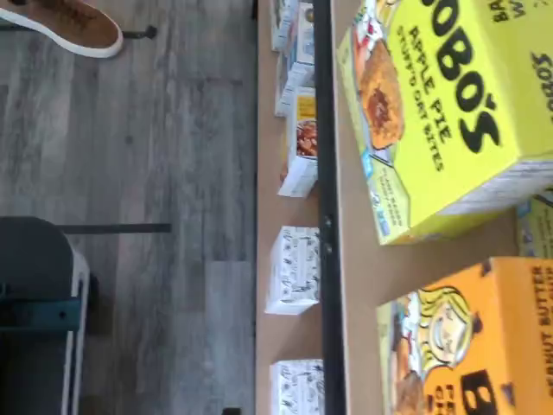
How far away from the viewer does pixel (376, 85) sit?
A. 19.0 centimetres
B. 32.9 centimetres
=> B.
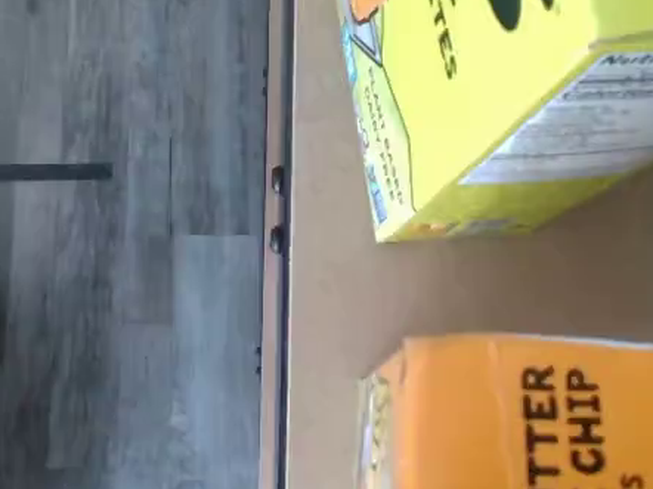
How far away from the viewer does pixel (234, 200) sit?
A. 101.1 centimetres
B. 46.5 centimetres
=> A.
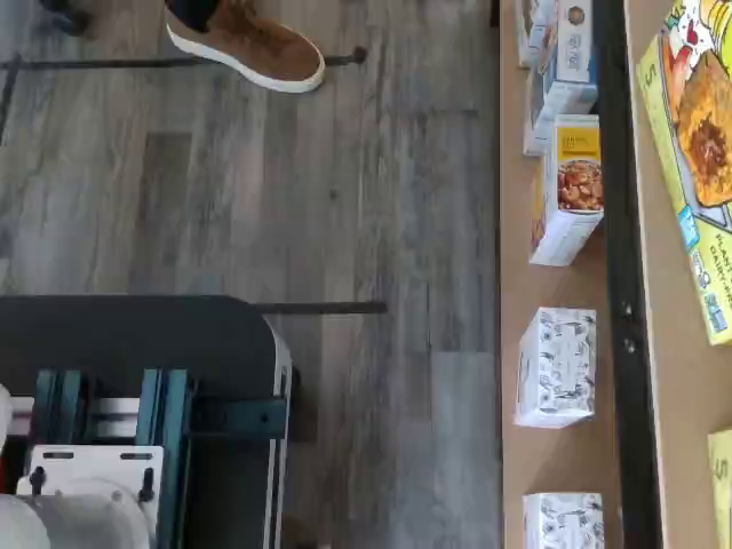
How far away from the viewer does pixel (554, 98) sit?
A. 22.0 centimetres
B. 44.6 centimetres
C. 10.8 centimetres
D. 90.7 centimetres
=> D.
